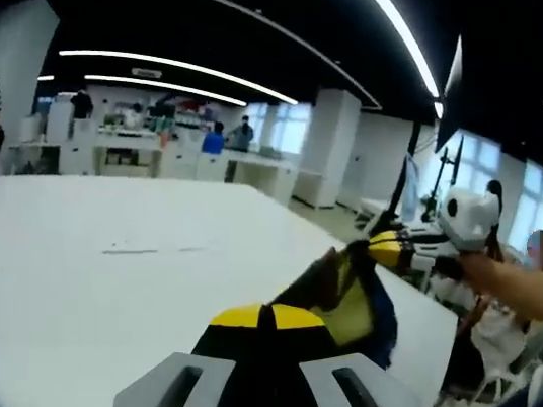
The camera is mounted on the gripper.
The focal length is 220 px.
**How far from the camera would you say the point at (389,127) is in meters?**
3.94

**What distance is the point at (131,129) from the camera at in meters?**
3.96

**How much farther than the point at (190,227) is the point at (419,155) from the camera in meters?**
2.88

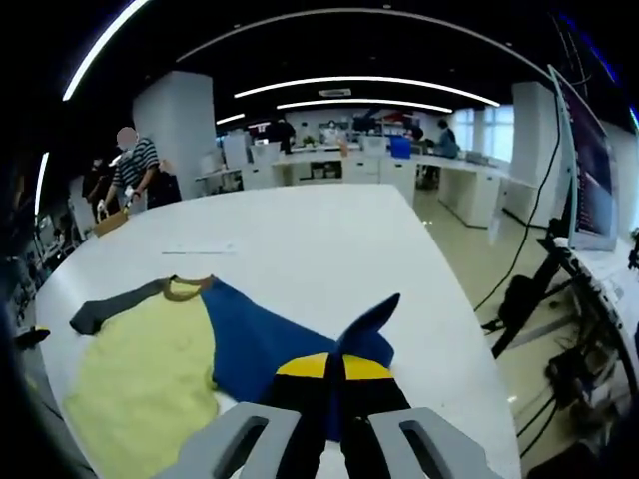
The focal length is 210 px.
**How far from the camera would you say the point at (216,137) is in meters?**
2.84

**What distance is the point at (202,119) from the camera at in meters?**
2.42

**How much farther than the point at (397,138) is the point at (445,147) from the camera in meters?**
1.35

